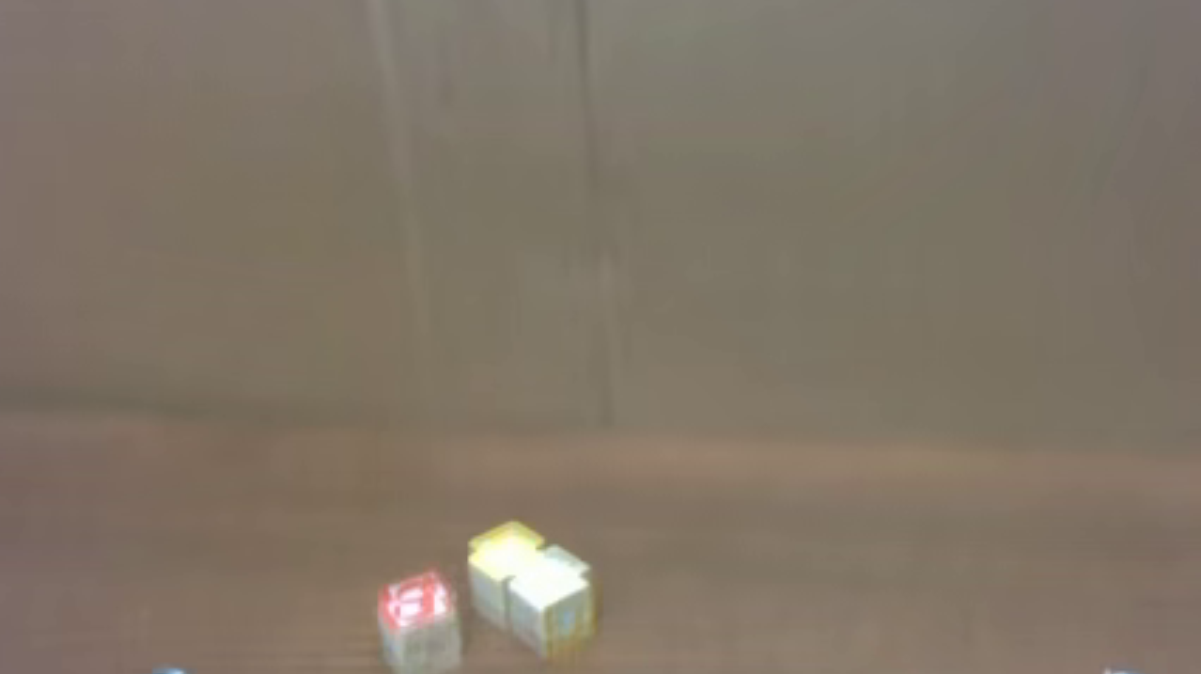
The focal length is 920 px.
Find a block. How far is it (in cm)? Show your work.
Pixel: (418, 619)
Edge pixels: (382, 640), (455, 616)
Size in the image = √((455 − 382)² + (640 − 616)²) = 77 px
True size ≈ 3.4 cm
Distance = focal length × true size ÷ size in the image = 920 × 3.4 ÷ 77 = 40.6 cm
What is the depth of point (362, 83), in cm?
62.3
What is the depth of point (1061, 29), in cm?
52.0
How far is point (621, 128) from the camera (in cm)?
59.5
